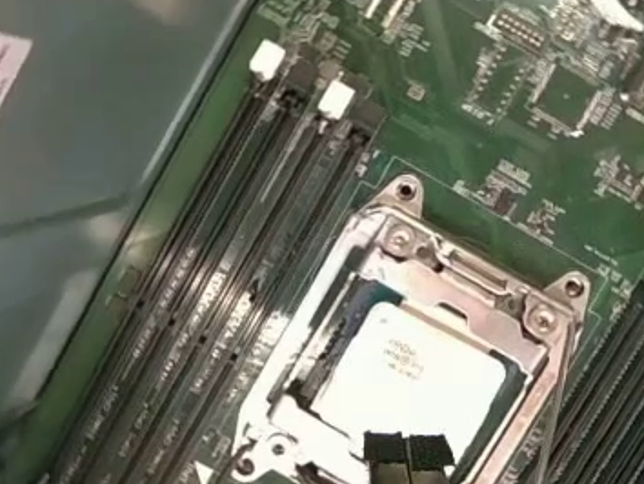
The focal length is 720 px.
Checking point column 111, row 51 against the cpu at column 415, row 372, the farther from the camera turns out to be the cpu at column 415, row 372.
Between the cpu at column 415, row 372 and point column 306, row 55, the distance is 0.10 meters.
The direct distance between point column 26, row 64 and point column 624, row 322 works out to 0.17 meters.
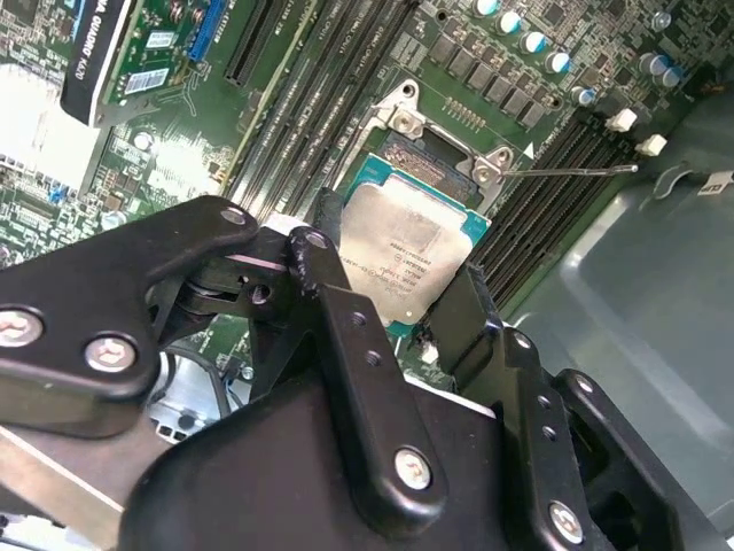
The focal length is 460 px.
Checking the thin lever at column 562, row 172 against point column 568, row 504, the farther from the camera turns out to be the thin lever at column 562, row 172.
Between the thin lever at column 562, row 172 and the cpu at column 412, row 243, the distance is 0.12 meters.
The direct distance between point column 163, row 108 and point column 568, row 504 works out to 0.21 meters.
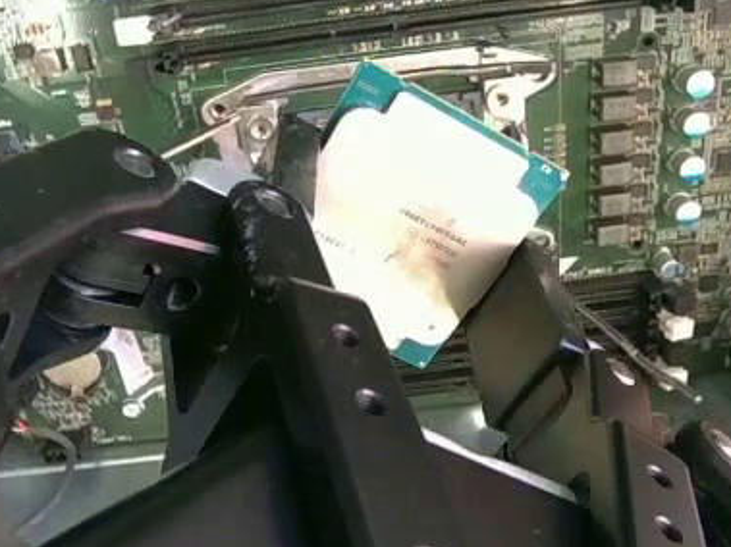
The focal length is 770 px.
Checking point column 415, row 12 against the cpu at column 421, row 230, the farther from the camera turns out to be point column 415, row 12.
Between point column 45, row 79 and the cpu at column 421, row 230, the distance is 0.13 meters.
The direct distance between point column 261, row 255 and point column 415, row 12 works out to 0.14 meters.
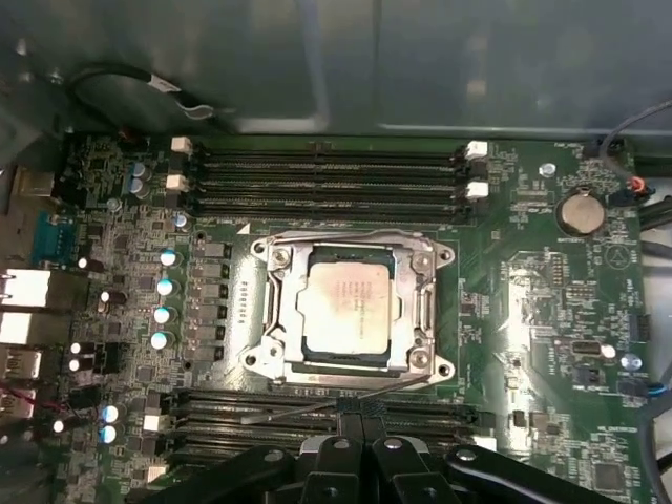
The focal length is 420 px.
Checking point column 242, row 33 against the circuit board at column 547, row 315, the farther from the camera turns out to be the circuit board at column 547, row 315.
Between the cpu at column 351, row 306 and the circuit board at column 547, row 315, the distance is 0.10 meters.
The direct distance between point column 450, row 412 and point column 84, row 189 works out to 0.22 meters.
